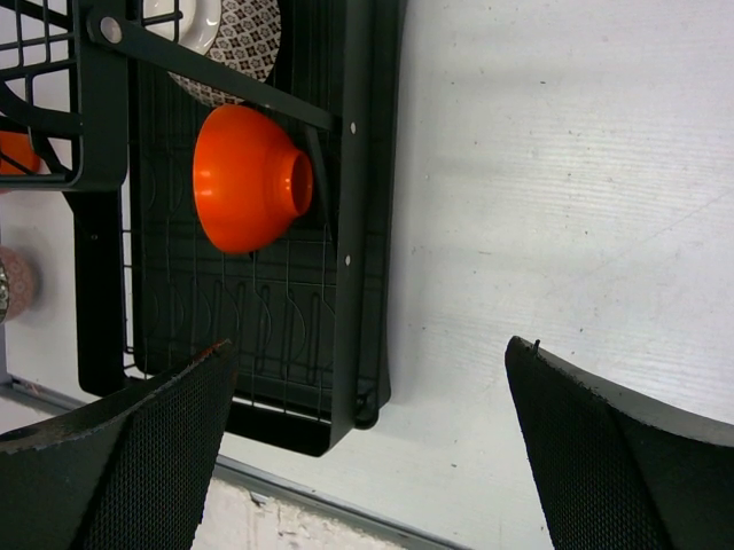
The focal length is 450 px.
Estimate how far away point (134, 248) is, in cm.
49.1
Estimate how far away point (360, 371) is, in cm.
38.3
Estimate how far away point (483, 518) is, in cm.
40.7
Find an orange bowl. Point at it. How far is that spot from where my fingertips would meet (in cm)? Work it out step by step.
Where the fingertips would meet: at (371, 336), depth ≈ 14.9 cm
Orange bowl: at (254, 180), depth ≈ 30.5 cm
Ahead = object depth - fingertip depth = 30.5 - 14.9 = 15.6 cm
Right of the fingertips ≈ -8.1 cm
Down from the fingertips ≈ -8.7 cm
Total distance = √(ahead² + right² + down²) = √(15.6² + (-8.1)² + (-8.7)²) = 19.6 cm
